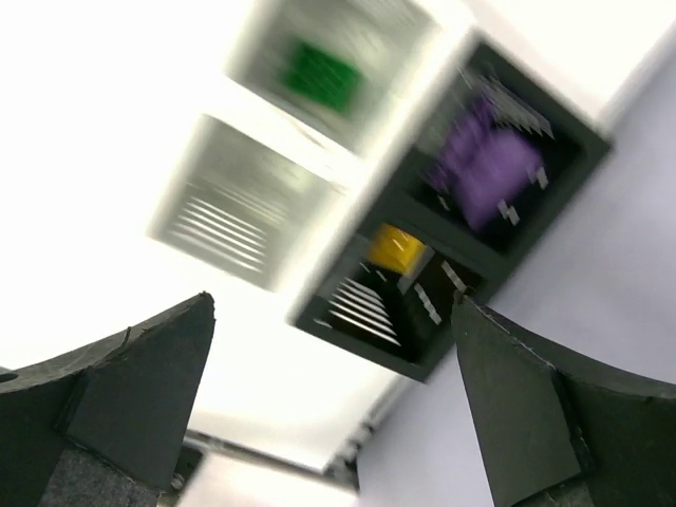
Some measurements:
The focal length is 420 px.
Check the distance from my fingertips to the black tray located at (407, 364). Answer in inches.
5.5
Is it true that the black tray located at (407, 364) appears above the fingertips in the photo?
no
